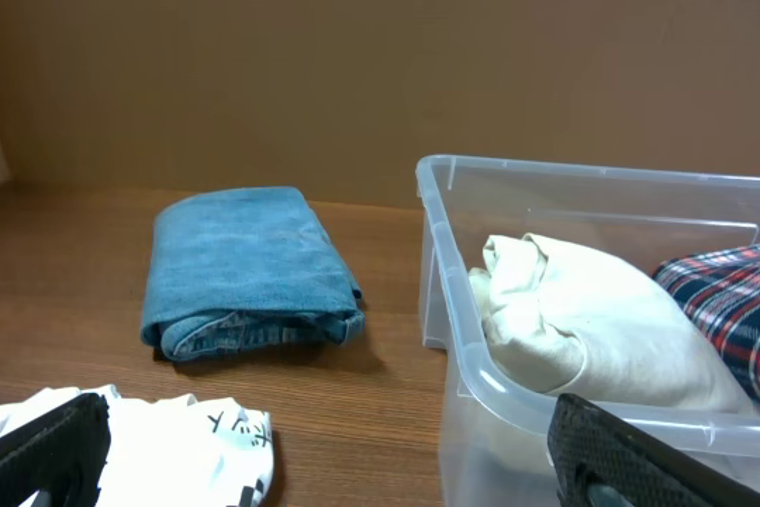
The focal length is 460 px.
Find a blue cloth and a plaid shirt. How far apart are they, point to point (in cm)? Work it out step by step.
Blue cloth: at (252, 286), depth ≈ 35.4 cm
Plaid shirt: at (724, 283), depth ≈ 34.3 cm
Gap across the image ≈ 35.9 cm
Depth gap = 35.4 - 34.3 = 1.1 cm
Distance = √(gap across the image² + depth gap²) = √(35.9² + 1.1²) = 35.9 cm
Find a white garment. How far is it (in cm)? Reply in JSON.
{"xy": [189, 457], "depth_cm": 24.3}
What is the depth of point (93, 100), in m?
0.587
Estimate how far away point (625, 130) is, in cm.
53.7
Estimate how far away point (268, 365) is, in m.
0.348
